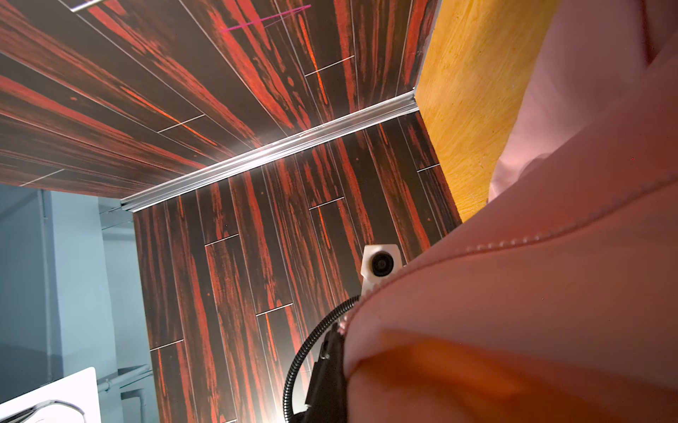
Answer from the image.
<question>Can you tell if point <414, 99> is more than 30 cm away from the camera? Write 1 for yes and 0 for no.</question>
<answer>1</answer>
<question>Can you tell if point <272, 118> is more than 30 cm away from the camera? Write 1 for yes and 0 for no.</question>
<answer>1</answer>
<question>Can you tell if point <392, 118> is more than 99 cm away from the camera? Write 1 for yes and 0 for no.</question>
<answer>0</answer>
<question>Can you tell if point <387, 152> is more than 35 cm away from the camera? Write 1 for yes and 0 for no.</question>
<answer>1</answer>
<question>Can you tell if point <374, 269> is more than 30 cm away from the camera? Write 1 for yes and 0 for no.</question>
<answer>0</answer>
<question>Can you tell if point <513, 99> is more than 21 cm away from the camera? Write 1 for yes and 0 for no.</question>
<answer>1</answer>
